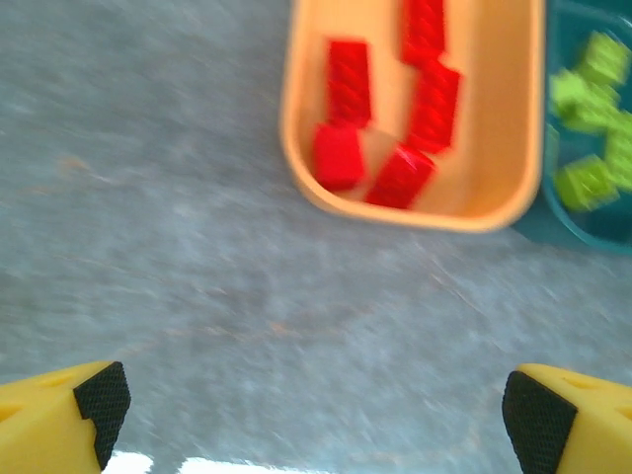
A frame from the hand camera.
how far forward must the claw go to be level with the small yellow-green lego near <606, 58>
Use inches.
approx. 11.4 in
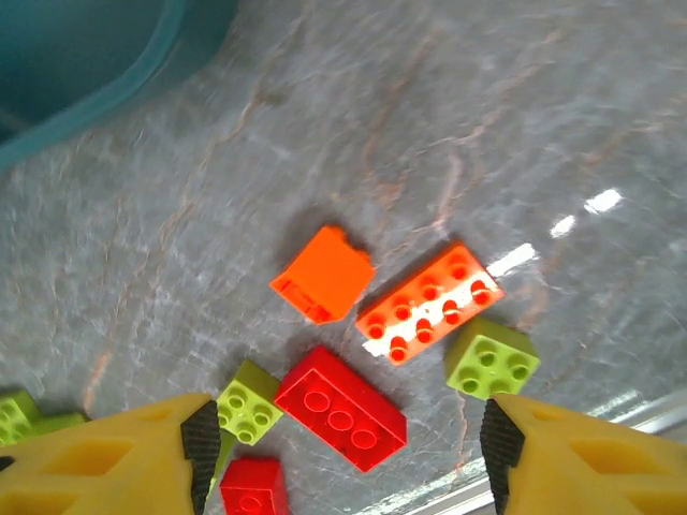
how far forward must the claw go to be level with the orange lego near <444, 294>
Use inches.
approx. 3.7 in
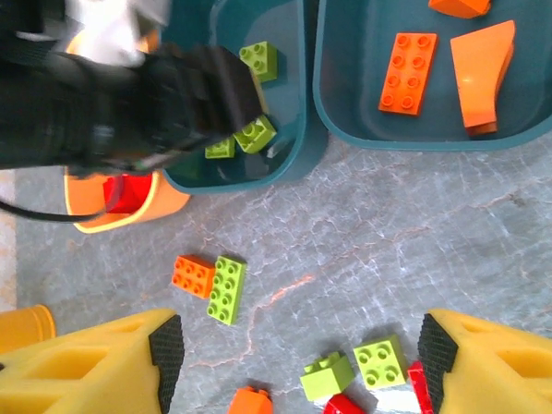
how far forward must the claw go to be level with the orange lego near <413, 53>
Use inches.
approx. 9.1 in
